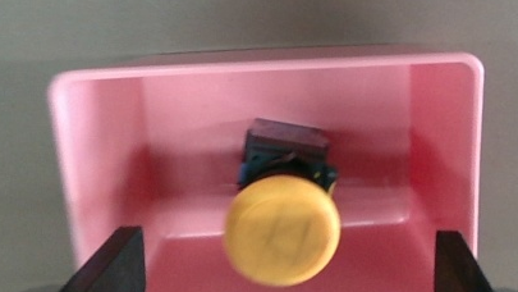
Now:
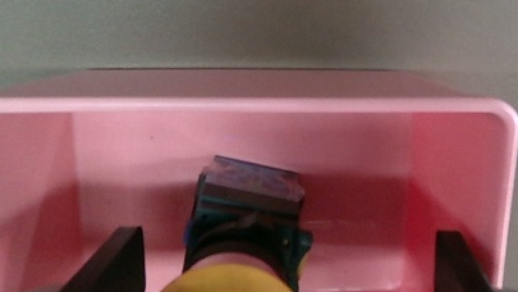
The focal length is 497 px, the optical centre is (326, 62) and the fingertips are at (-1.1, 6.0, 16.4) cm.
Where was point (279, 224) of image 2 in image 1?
[312, 162]
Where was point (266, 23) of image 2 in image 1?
[291, 12]
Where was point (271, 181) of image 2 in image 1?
[302, 134]
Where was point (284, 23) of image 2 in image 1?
[305, 11]
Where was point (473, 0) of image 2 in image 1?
out of view
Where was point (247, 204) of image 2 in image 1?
[286, 148]
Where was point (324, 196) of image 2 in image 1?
[343, 150]
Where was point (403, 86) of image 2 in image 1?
[397, 49]
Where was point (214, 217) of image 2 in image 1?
[262, 158]
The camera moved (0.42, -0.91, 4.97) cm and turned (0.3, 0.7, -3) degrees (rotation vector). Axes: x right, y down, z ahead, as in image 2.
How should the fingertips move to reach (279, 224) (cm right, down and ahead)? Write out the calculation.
Match in image 1: (312, 162)
Lens distortion: small
Without the rotation = (312, 162) rotated by (-0.3, -0.7, 3) degrees = (301, 164)
Disparity in y = 164 − 224 = -60 px
Pixels from centre = 164 − 62 = 102 px
Depth = (focal length × move down − pixels from centre × move ahead) / disparity = (497 × (-0.91) − 102 × 4.97) / (-60) = (-452.27 − 506.94) / (-60) = -959.21 / (-60) = 16.0 cm
Right of the camera = (x − centre x) × depth / focal length = (279 − 326) × 16.0 / 497 = -1.5 cm
Down from the camera = (y − centre y) × depth / focal length = (224 − 62) × 16.0 / 497 = 5.2 cm
Offset = (right, down, depth) − fingertips = (-1.5, 5.2, 16.0) − (-1.1, 6.0, 16.4) = (-0.4, -0.8, -0.4) cm
Is that point where the fingertips would close? yes
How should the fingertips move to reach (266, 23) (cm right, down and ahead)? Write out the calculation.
Match in image 1: (291, 12)
Lens distortion: small
Without the rotation = (291, 12) rotated by (-0.3, -0.7, 3) degrees = (288, 13)
Disparity in x = 288 − 266 = 22 px
Pixels from centre = 288 − 326 = -38 px
Depth = (focal length × move right − pixels from centre × move ahead) / disparity = (497 × 0.42 − (-38) × 4.97) / 22 = (208.74 − (-188.86)) / 22 = 397.6 / 22 = 18.1 cm
Right of the camera = (x − centre x) × depth / focal length = (266 − 326) × 18.1 / 497 = -2.2 cm
Down from the camera = (y − centre y) × depth / focal length = (23 − 62) × 18.1 / 497 = -1.4 cm
Offset = (right, down, depth) − fingertips = (-2.2, -1.4, 18.1) − (-1.1, 6.0, 16.4) = (-1.1, -7.4, 1.7) cm
Is that point where the fingertips would close? no
